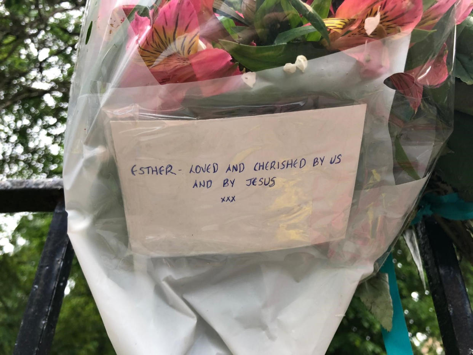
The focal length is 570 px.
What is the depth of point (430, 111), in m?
0.291
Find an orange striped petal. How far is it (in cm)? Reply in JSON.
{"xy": [338, 24], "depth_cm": 25.5}
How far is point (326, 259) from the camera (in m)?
0.313
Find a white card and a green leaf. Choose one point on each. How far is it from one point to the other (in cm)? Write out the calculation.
White card: pixel (239, 180), depth: about 28.0 cm
Green leaf: pixel (271, 54), depth: about 25.7 cm
Difference in the image plane: about 5.8 cm
Depth difference = 28.0 - 25.7 = 2.3 cm
Straight-line distance = sqrt(difference in the image plane^2 + depth difference^2) = sqrt(5.8^2 + 2.3^2) = 6.2 cm
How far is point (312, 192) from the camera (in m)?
0.290
